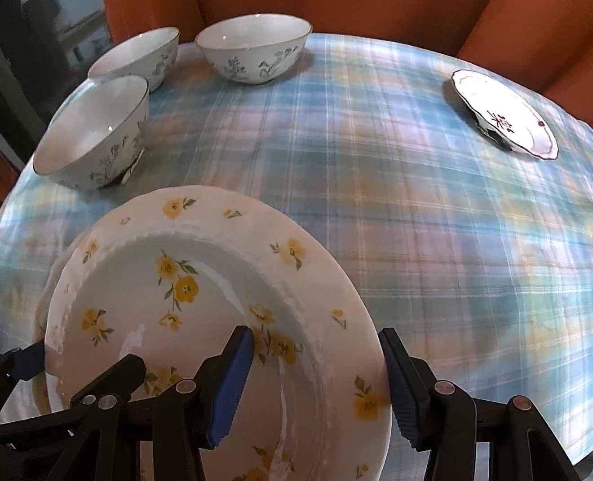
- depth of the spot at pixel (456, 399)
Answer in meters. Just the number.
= 0.06
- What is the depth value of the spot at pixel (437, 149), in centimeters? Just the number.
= 25
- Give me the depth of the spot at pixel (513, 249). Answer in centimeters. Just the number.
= 20
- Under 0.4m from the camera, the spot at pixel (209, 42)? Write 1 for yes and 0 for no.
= 1
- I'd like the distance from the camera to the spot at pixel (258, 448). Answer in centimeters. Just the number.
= 11
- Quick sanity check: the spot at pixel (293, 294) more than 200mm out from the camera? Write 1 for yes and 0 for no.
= 0
